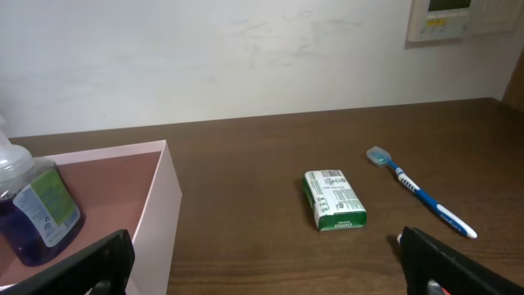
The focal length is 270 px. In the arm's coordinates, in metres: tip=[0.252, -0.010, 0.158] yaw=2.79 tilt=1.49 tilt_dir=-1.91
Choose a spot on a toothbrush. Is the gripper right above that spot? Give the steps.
Toothbrush: pixel (379, 156)
Going straight down, the gripper lands: below the image
Gap right in the image ≈ 0.176 m
Gap up in the image ≈ 0.296 m
Image right, in the arm's axes = (cos(yaw), sin(yaw)) = (cos(2.79), sin(2.79)) = (-0.939, 0.344)
Image up, in the arm's axes = (-sin(yaw), cos(yaw)) = (-0.344, -0.939)
Move = gap right × image right + gap up × image up = 0.176 × (-0.939, 0.344) + 0.296 × (-0.344, -0.939) = (-0.267, -0.217) m
Goal = tip + move = (0.252, -0.010) + (-0.267, -0.217) = (-0.015, -0.227) m
Distance to move = √((-0.267)² + (-0.217)²) = 0.344 m
Lined up (within 0.02 m)? 0.344 ≥ 0.02, so no
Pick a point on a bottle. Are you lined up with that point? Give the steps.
Bottle: pixel (42, 217)
Going straight down, the gripper lands: below the image
Gap right in the image ≈ -0.250 m
Gap up in the image ≈ 0.146 m
Image right, in the arm's axes = (cos(yaw), sin(yaw)) = (cos(2.79), sin(2.79)) = (-0.939, 0.344)
Image up, in the arm's axes = (-sin(yaw), cos(yaw)) = (-0.344, -0.939)
Move = gap right × image right + gap up × image up = -0.250 × (-0.939, 0.344) + 0.146 × (-0.344, -0.939) = (0.185, -0.223) m
Goal = tip + move = (0.252, -0.010) + (0.185, -0.223) = (0.437, -0.233) m
Distance to move = √(0.185² + (-0.223)²) = 0.290 m
Lined up (within 0.02 m)? 0.290 ≥ 0.02, so no
